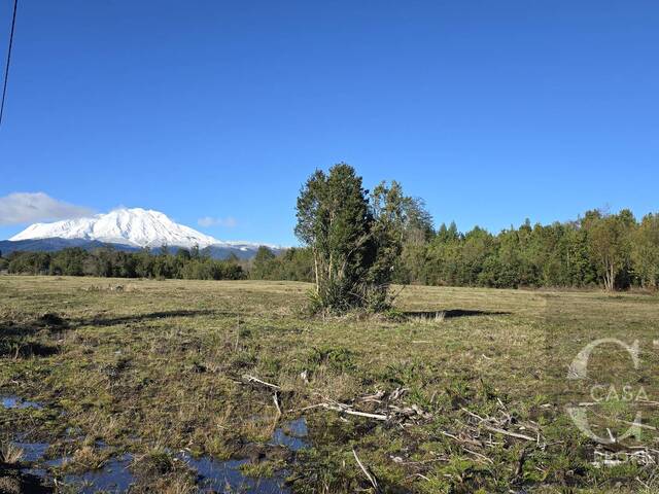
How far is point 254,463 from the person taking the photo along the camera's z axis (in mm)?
6715

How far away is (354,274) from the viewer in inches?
944

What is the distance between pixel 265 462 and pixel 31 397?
528cm

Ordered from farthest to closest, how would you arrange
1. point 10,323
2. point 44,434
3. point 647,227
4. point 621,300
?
point 647,227 → point 621,300 → point 10,323 → point 44,434

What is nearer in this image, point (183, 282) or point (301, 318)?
point (301, 318)

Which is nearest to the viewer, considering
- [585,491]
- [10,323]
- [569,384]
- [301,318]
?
[585,491]

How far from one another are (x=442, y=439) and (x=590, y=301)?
4934cm

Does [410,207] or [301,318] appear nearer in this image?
[301,318]

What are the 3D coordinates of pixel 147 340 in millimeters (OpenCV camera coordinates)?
(-5553, 2847, 15688)

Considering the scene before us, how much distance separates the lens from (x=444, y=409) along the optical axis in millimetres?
8914

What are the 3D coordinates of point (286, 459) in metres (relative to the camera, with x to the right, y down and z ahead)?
(-0.57, 2.86, 6.90)

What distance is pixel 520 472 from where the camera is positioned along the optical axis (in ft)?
20.6

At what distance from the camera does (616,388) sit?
10609 millimetres

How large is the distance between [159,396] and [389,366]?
17.2 feet

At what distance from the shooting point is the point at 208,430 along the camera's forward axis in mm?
7812

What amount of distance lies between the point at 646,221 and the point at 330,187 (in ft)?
223

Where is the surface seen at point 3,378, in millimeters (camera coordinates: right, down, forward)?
(-6714, 2705, 10578)

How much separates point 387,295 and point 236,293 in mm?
26007

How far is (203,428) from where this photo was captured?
311 inches

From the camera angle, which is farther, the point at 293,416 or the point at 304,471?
the point at 293,416

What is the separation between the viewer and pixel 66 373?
11180mm

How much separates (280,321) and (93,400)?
1292 cm

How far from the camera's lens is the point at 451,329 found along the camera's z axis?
2034cm
